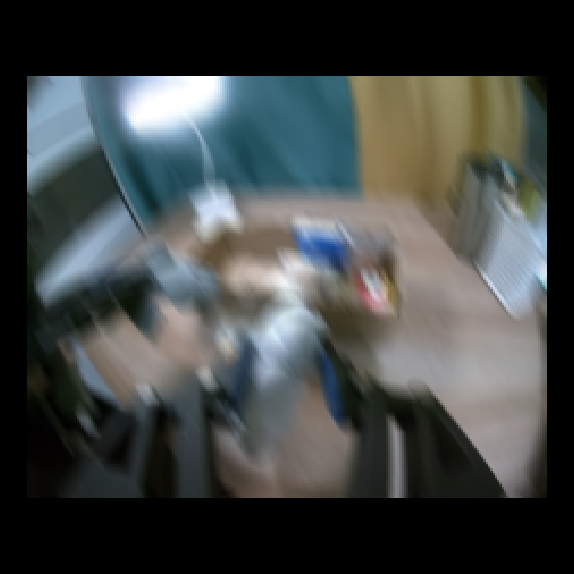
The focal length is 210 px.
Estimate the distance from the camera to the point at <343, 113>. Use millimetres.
Roughly 312 millimetres.

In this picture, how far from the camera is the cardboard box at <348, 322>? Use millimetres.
It's about 185 millimetres away.

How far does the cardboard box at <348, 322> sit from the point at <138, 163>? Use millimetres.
Around 788 millimetres.

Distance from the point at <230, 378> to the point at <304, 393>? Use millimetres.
I get 135 millimetres.

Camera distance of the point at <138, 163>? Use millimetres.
486 millimetres or so.

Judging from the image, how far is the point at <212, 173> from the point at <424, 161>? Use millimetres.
roughly 579 millimetres

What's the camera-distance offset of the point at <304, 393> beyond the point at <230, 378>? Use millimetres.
110 millimetres behind.

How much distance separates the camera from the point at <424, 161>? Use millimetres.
323 millimetres.

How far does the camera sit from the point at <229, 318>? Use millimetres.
Roughly 267 millimetres.

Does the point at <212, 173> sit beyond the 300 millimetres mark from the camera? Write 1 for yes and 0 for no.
1

